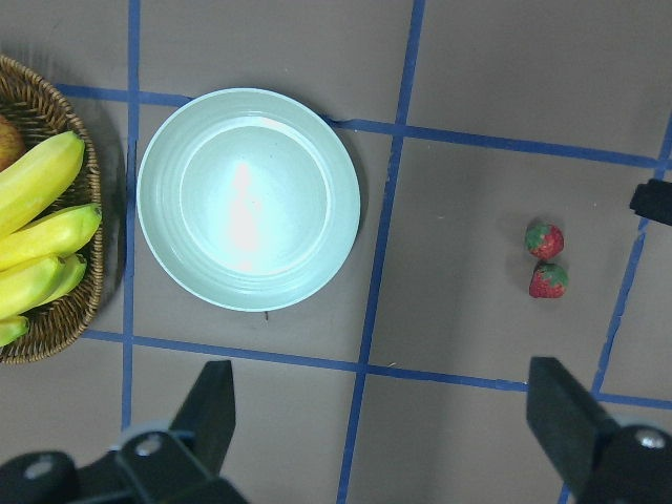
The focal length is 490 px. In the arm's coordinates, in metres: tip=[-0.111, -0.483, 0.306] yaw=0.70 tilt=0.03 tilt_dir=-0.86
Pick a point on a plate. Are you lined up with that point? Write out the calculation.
Plate: pixel (249, 200)
Spot straight below the gripper: (363, 216)
Error right in the picture ≈ -0.104 m
Error up in the picture ≈ 0.017 m
Picture right, in the arm's axes = (cos(yaw), sin(yaw)) = (cos(0.70), sin(0.70)) = (0.765, 0.644)
Picture up, in the arm's axes = (-sin(yaw), cos(yaw)) = (-0.644, 0.765)
Move = error right × picture right + error up × picture up = -0.104 × (0.765, 0.644) + 0.017 × (-0.644, 0.765) = (-0.091, -0.054) m
New position = tip + move = (-0.111, -0.483) + (-0.091, -0.054) = (-0.202, -0.537) m
Distance to move = √((-0.091)² + (-0.054)²) = 0.106 m
Lined up (within 0.02 m)? 0.106 ≥ 0.02, so no
